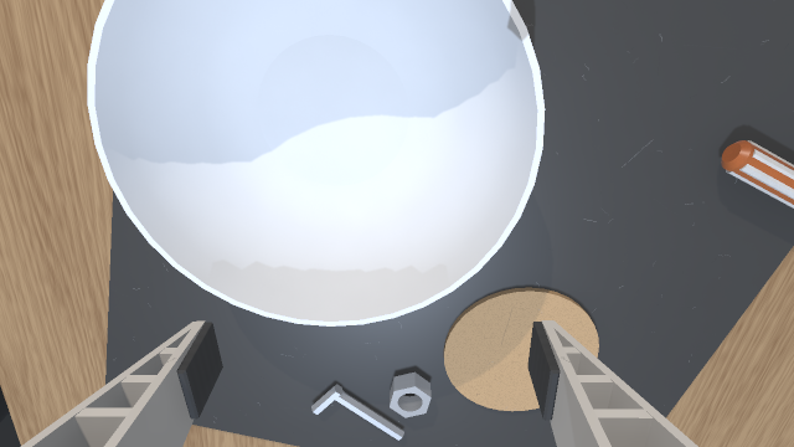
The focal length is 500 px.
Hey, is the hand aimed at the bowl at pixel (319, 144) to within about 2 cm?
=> No.
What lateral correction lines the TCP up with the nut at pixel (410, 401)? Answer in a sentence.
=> The lateral offset of the nut at pixel (410, 401) from the gripper fingertips is 1.2 cm right.
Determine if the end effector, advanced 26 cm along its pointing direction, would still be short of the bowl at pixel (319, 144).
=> No.
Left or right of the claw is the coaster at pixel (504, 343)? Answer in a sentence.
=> The coaster at pixel (504, 343) is positioned to the gripper's right.
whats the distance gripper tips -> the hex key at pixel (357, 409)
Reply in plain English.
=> Distance from the fingertips to the hex key at pixel (357, 409): 24.4 cm.
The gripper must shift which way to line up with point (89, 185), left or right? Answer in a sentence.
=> For alignment with point (89, 185), the direction of travel is left.
